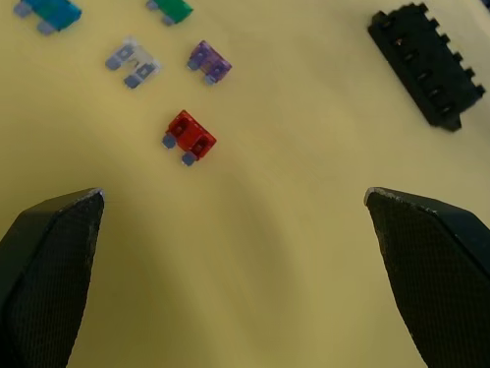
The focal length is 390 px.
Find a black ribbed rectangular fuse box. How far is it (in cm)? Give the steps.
Position in the image: (426, 64)
Edge pixels: (393, 10), (461, 112)
Apparent size = √((461 - 393)² + (112 - 10)²) = 123 px
Real size ≈ 9.0 cm
Depth = focal length · real size / apparent size = 390 · 9.0 / 123 = 28.5 cm
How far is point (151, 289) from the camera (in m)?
0.114
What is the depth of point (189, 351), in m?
0.111
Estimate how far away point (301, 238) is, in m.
0.158
